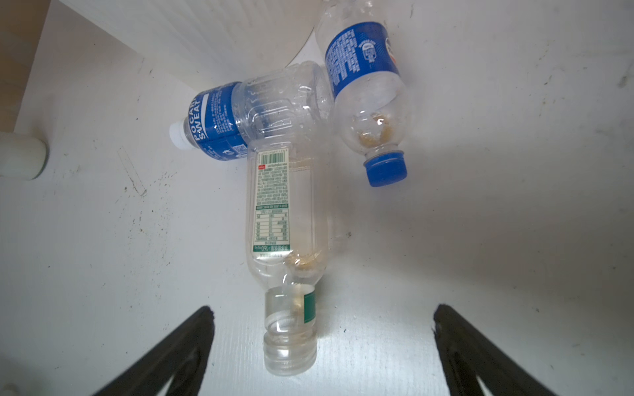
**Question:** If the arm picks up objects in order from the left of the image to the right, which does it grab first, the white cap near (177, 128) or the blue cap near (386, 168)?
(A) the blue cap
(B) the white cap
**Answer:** B

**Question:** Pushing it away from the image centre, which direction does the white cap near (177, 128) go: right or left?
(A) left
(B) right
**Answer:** A

